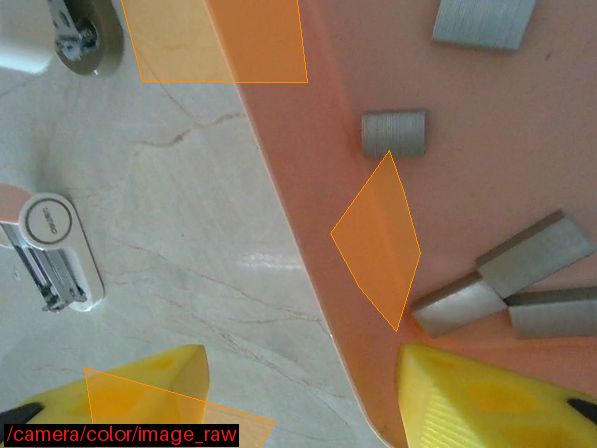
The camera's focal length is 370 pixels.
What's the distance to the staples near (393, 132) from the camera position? 10.6 cm
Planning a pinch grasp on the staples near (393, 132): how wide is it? 1.8 cm
